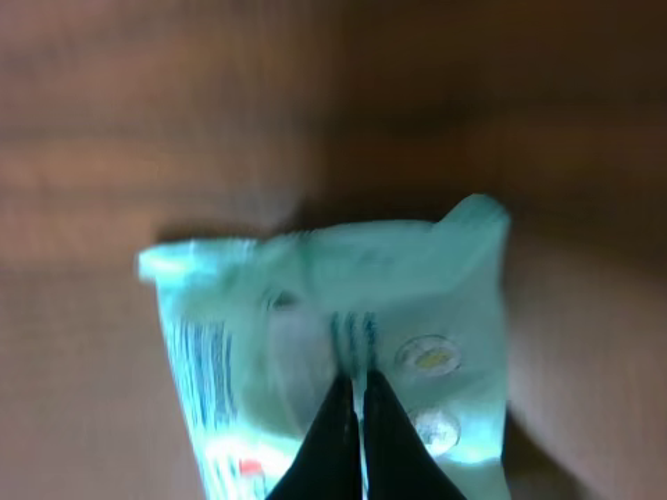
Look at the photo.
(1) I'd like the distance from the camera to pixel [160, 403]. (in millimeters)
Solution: 130
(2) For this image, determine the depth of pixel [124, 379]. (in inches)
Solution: 5.1
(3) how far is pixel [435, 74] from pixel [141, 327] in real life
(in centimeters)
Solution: 10.0
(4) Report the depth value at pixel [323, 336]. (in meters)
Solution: 0.104
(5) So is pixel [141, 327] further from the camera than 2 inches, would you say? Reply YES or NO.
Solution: YES
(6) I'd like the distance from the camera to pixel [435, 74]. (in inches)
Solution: 3.8
